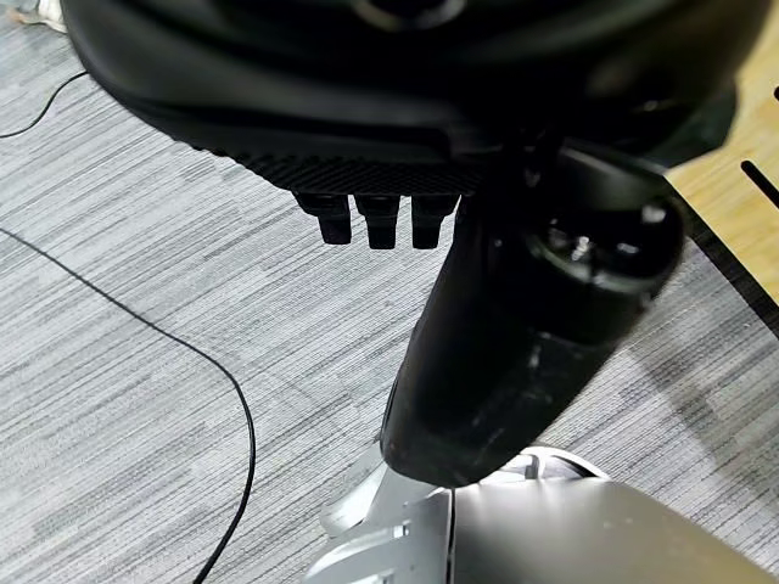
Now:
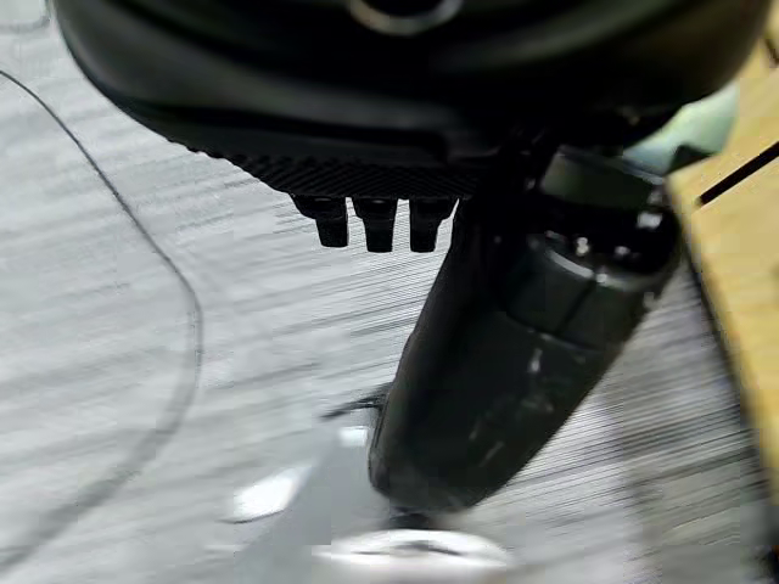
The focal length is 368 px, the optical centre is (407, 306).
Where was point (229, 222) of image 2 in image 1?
[229, 288]
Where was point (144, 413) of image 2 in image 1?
[211, 490]
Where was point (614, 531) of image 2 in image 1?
[679, 452]
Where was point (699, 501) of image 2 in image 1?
[747, 399]
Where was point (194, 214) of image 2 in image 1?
[195, 293]
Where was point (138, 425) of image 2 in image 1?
[209, 503]
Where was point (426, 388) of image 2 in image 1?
on the gripper
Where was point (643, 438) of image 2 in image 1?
[676, 359]
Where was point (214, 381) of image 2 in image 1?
[266, 439]
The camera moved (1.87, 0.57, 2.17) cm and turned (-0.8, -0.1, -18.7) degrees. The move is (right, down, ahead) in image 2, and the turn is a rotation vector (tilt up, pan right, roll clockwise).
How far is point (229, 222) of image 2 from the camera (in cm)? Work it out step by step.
In image 1: (229, 288)
Lens distortion: small
Corrected for the turn = (229, 288) rotated by (0.8, 0.1, 18.7) degrees = (245, 227)
Shift in x = 245 - 229 = 16 px
Pixels from centre = 245 - 407 = -162 px
Depth = (focal length * move right - pixels from centre * move ahead) / shift = (368 * 1.87 - (-162) * 2.17) / 16 = (688.16 - (-351.54)) / 16 = 1039.7 / 16 = 65.0 cm
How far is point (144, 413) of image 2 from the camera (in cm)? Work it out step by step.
In image 1: (211, 490)
Lens distortion: small
Corrected for the turn = (211, 490) rotated by (0.8, 0.1, 18.7) degrees = (165, 412)
Shift in x = 165 - 144 = 21 px
Pixels from centre = 165 - 407 = -242 px
Depth = (focal length * move right - pixels from centre * move ahead) / shift = (368 * 1.87 - (-242) * 2.17) / 21 = (688.16 - (-525.14)) / 21 = 1213.3 / 21 = 57.8 cm
